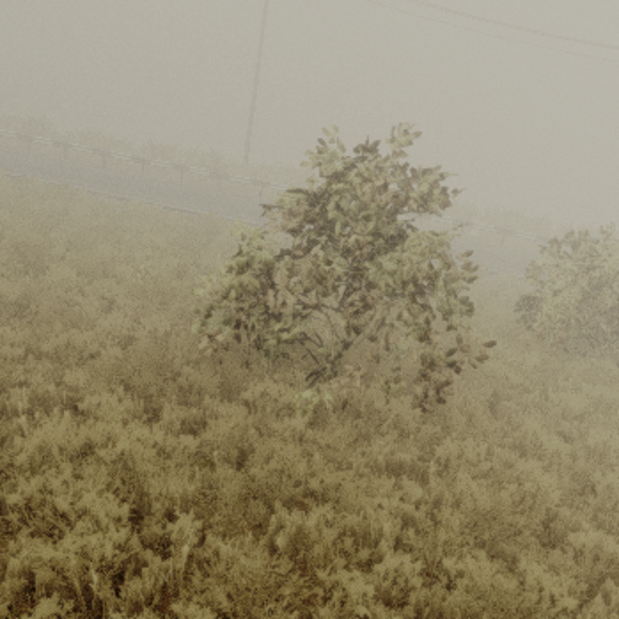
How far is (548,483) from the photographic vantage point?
564cm

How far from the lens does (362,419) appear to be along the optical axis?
726cm

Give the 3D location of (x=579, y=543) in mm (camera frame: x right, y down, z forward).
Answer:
(2574, 2241, 4974)

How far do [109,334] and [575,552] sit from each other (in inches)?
281

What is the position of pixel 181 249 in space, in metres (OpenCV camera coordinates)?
(-3.11, -1.48, 15.24)

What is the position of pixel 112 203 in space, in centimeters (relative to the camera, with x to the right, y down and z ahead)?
(-652, -356, 2094)

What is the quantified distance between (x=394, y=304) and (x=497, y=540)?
10.9 ft

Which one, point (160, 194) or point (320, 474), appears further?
point (160, 194)

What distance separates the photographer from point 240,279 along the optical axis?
7806 mm

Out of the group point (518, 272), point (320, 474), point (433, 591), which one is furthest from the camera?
point (518, 272)

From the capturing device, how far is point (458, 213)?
1198 inches

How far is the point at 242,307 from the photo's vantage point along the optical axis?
8301 mm

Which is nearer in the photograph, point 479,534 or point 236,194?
point 479,534

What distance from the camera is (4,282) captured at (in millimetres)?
9628

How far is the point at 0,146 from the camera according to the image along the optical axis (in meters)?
33.2

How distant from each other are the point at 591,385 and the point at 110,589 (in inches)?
301

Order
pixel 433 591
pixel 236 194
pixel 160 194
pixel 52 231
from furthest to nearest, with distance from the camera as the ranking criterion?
pixel 236 194 > pixel 160 194 > pixel 52 231 > pixel 433 591

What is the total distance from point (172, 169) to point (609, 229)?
2288 cm

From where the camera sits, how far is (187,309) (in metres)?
10.4

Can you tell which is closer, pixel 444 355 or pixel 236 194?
pixel 444 355

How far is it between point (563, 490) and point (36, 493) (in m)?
5.23

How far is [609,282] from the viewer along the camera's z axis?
11.1 meters

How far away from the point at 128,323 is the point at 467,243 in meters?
18.0
